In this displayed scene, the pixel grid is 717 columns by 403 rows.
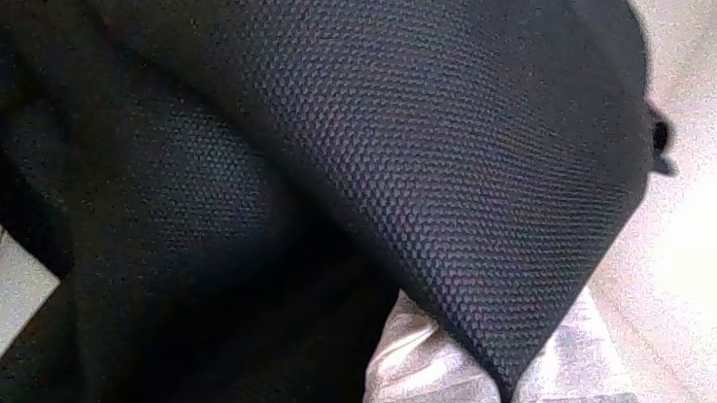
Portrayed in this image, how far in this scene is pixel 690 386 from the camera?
0.675 m

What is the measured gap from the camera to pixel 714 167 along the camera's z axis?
25.27 inches

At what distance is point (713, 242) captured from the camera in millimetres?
642

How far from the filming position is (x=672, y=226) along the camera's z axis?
69.8cm
